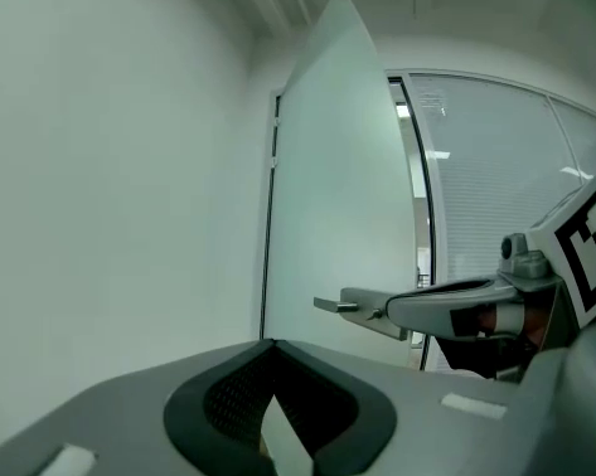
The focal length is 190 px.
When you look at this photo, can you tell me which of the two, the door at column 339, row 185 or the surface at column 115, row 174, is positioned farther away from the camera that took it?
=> door at column 339, row 185
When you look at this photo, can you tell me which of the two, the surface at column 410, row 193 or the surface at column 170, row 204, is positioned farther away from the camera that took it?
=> surface at column 410, row 193
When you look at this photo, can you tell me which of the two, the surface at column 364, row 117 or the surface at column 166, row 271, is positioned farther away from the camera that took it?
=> surface at column 364, row 117
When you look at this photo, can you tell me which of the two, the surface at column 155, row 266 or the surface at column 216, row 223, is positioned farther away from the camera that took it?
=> surface at column 216, row 223
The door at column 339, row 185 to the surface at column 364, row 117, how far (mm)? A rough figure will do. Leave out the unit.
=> 456
